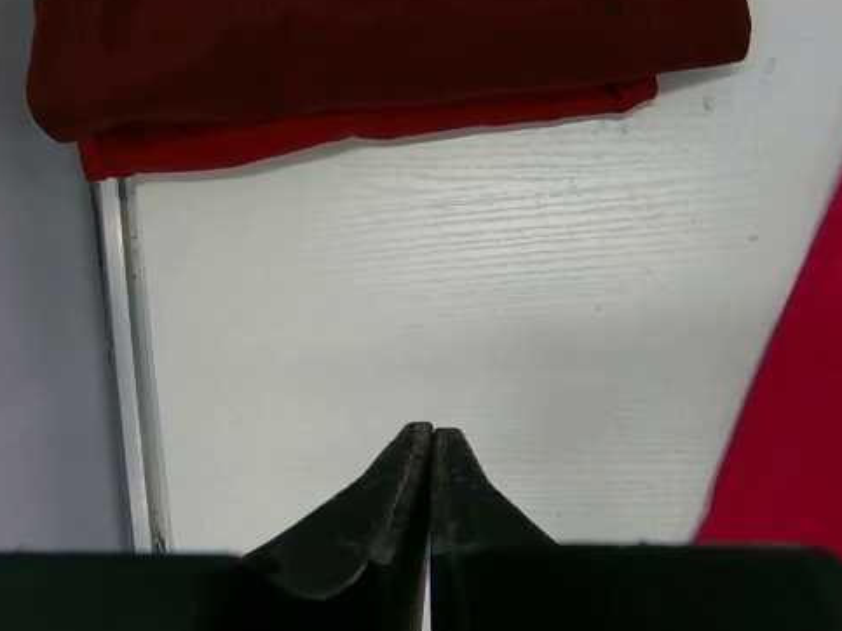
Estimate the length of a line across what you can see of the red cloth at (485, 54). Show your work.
Real size ≈ 28.2 cm
Edges: (32, 54), (743, 54)
Size in pixels = 743 − 32 = 711 px
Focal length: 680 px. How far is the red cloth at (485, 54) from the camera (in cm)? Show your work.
Depth = focal length × real size / size in pixels = 680 × 28.2 / 711 = 27.0 cm
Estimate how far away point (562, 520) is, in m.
0.330
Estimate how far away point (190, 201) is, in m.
0.336
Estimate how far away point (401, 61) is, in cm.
26.3
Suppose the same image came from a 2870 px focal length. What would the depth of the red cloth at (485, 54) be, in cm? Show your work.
Depth = focal length × real size / size in pixels = 2870 × 28.2 / 711 = 113.8 cm
